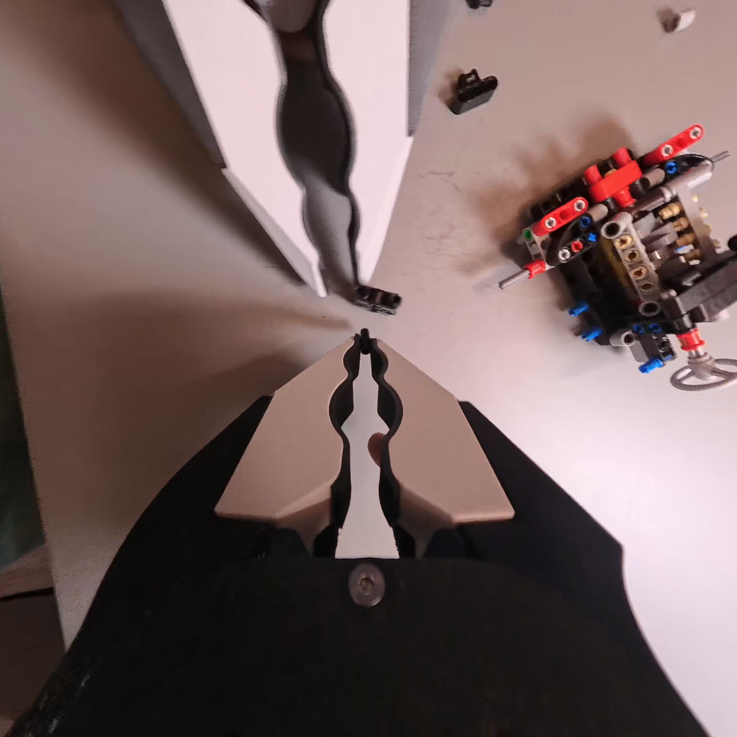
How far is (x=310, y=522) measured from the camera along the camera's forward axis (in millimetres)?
69

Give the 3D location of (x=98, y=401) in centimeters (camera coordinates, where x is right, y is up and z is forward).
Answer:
(-14.1, -1.7, 16.2)

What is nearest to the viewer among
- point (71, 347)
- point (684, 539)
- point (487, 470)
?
point (487, 470)

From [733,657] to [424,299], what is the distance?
0.293 meters

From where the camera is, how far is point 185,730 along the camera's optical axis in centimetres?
3.7

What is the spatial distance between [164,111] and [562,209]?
20.1 cm

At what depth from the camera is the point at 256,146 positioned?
102mm

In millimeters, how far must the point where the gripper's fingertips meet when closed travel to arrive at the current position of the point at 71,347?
153

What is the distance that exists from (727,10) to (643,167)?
0.370 feet

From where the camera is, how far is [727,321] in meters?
0.179

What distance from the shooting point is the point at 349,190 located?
119 mm

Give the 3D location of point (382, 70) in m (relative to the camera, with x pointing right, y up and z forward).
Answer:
(0.004, 0.092, 0.096)

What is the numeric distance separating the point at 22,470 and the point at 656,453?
0.355 meters

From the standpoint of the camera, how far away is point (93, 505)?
0.164 metres

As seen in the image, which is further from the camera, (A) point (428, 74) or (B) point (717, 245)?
(B) point (717, 245)

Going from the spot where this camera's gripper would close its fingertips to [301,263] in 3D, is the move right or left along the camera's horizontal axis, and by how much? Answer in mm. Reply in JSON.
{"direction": "left", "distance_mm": 30}

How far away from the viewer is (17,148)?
152 mm

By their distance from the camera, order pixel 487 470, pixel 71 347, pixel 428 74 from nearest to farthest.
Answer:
pixel 487 470, pixel 428 74, pixel 71 347

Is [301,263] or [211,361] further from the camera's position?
[211,361]

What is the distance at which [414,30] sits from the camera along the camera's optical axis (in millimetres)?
91

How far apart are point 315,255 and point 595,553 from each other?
0.419 ft

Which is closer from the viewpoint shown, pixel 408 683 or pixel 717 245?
pixel 408 683

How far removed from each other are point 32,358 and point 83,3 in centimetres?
17.6

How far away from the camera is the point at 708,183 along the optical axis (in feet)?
0.568

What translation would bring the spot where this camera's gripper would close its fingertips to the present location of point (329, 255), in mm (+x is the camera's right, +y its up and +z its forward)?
(-21, 46, 12)

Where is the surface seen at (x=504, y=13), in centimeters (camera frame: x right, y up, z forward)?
(7.1, 18.5, 16.2)

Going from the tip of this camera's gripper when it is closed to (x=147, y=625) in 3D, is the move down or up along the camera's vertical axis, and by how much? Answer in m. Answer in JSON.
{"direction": "down", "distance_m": 0.053}
